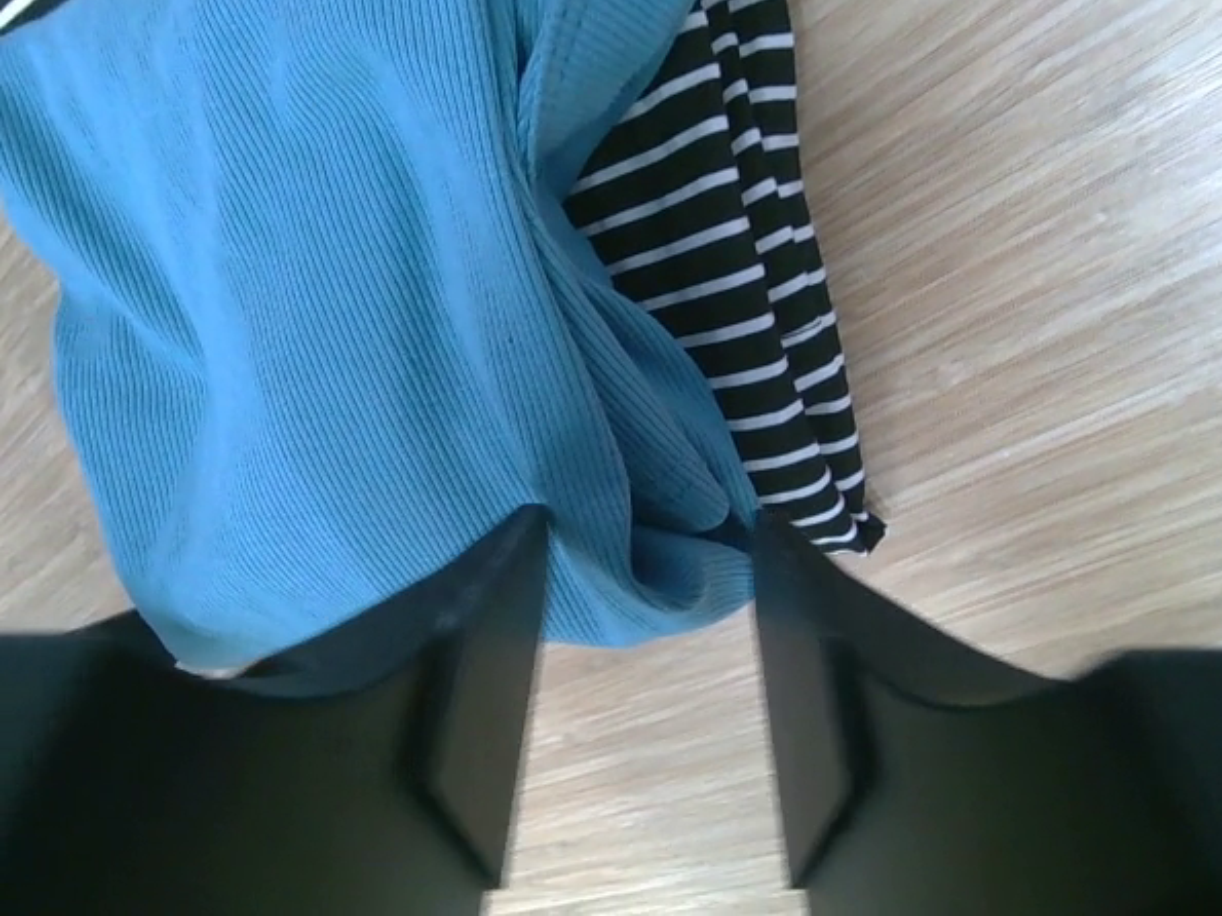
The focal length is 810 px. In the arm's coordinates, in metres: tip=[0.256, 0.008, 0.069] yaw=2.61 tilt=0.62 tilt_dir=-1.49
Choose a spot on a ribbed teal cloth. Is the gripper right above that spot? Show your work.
Ribbed teal cloth: pixel (294, 150)
Where the gripper would land: (645, 519)
Error right in the image: about -0.068 m
Error up in the image: about 0.064 m
Image right, in the arm's axes = (cos(yaw), sin(yaw)) = (cos(2.61), sin(2.61)) = (-0.862, 0.507)
Image up, in the arm's axes = (-sin(yaw), cos(yaw)) = (-0.507, -0.862)
Move = error right * image right + error up * image up = -0.068 * (-0.862, 0.507) + 0.064 * (-0.507, -0.862) = (0.026, -0.090) m
Target = tip + move = (0.256, 0.008) + (0.026, -0.090) = (0.282, -0.082) m
Length of the move = sqrt(0.026^2 + (-0.090)^2) = 0.094 m
Lined up (within 0.02 m)? 0.094 >= 0.02, so no
